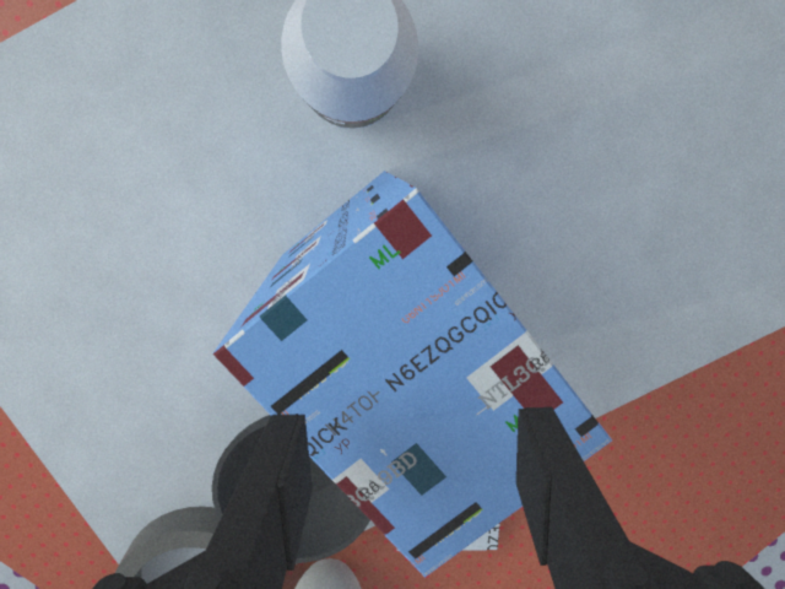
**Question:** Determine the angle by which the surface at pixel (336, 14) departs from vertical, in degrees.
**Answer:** 90

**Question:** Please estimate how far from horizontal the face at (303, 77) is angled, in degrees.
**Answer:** 63

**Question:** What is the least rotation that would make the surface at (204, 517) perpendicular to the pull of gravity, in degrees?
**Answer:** 90

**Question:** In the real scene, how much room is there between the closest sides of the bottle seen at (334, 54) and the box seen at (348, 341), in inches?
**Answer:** 1.0

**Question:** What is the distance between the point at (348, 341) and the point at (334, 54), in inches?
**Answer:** 3.6

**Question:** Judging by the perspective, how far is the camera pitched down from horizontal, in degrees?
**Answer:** 76

